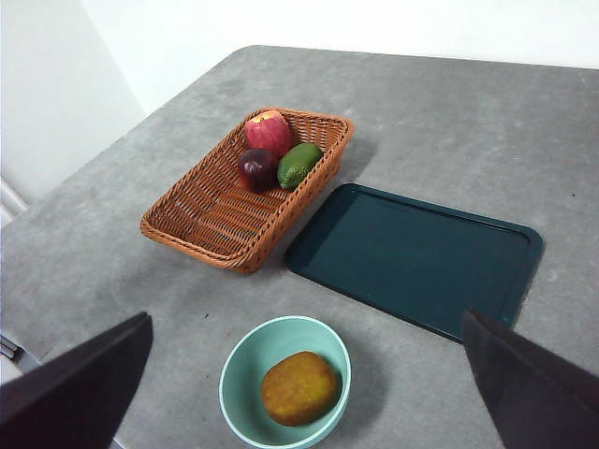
Query: To bring the dark green tray at (414, 255) to the middle of the view, should the viewport pan right or left?
Result: right
Query: If this photo were rotated 180 degrees, would the dark green tray at (414, 255) end up left of centre?
Result: yes
